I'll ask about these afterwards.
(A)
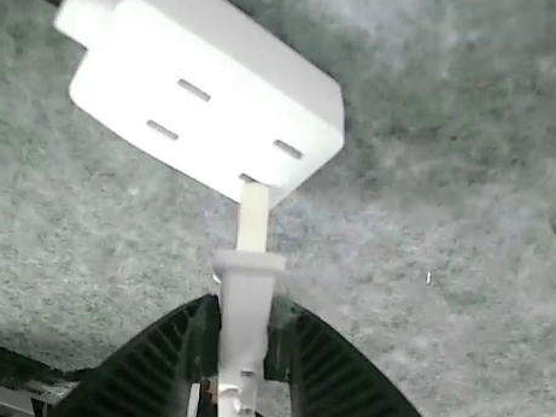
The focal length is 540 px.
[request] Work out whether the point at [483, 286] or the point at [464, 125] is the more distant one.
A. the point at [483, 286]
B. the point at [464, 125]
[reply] A
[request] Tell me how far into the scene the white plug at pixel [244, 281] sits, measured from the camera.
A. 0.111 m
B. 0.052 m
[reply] A
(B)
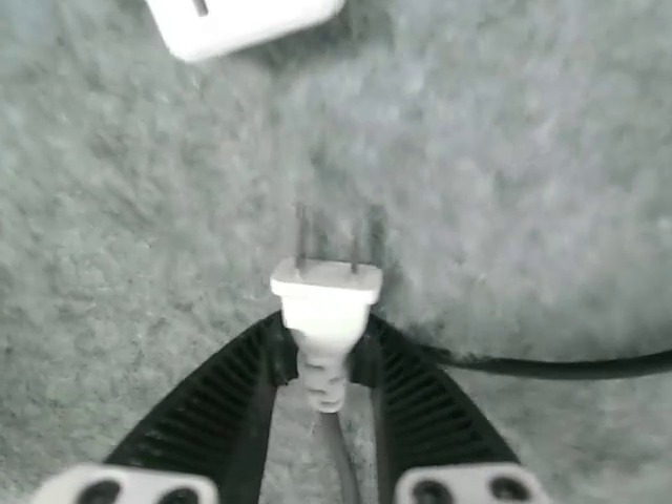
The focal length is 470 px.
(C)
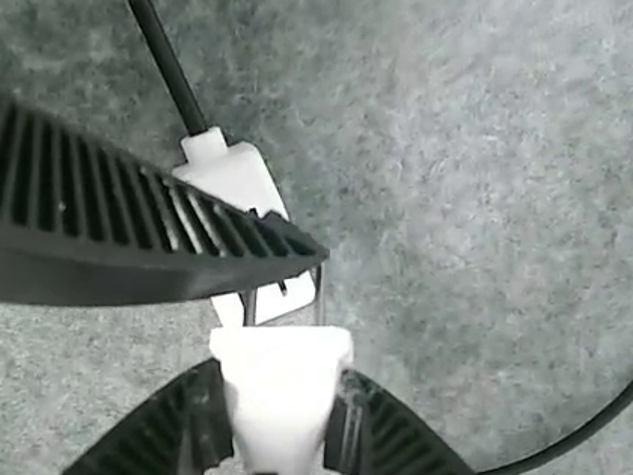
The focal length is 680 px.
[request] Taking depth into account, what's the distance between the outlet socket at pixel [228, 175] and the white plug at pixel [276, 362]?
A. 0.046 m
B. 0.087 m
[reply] B
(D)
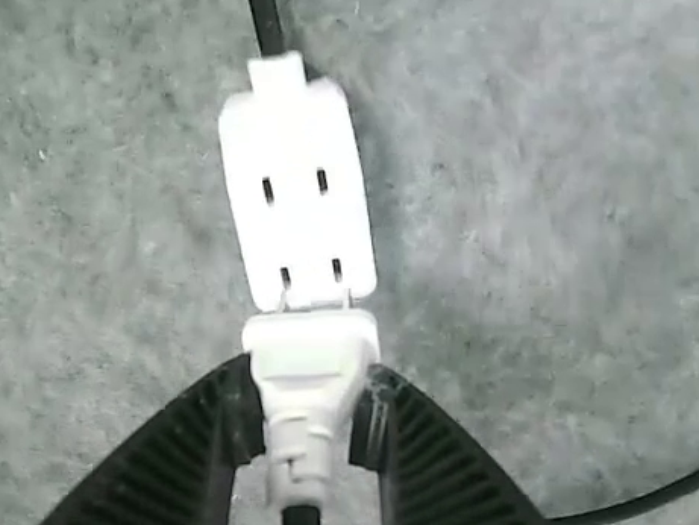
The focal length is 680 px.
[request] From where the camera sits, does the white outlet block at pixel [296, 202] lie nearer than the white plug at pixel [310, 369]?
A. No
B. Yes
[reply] A
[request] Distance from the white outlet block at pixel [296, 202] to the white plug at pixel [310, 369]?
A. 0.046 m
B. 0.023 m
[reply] A
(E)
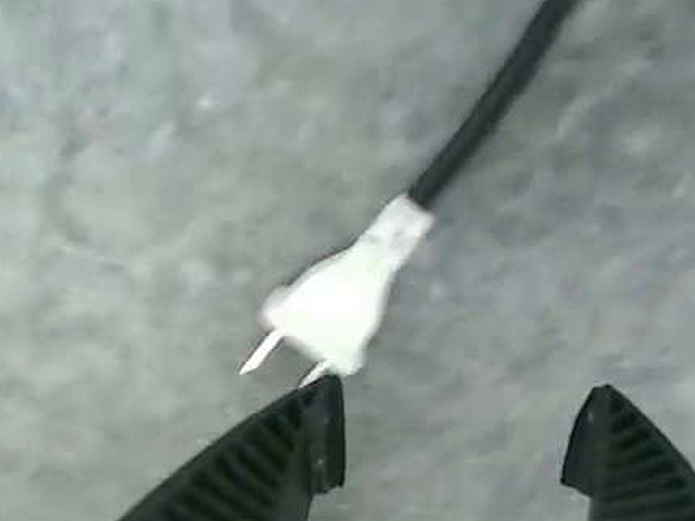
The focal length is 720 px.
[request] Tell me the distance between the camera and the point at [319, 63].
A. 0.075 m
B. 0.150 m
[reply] B
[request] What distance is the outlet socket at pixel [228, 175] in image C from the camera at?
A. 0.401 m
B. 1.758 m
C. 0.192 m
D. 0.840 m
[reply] C
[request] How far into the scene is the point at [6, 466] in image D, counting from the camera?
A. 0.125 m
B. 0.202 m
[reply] B
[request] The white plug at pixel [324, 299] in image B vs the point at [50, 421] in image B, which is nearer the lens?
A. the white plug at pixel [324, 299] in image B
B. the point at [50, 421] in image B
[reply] A
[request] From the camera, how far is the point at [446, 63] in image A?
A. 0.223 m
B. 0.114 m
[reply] B
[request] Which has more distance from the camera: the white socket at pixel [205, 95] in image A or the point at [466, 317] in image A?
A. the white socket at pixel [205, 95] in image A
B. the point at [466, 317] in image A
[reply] B
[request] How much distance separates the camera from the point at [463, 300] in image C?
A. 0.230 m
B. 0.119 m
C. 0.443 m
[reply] A
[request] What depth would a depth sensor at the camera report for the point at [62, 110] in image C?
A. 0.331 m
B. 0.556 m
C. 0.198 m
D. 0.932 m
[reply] C
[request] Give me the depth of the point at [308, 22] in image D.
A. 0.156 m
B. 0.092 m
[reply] A
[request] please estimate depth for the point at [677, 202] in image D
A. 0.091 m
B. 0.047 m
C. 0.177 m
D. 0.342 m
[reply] C
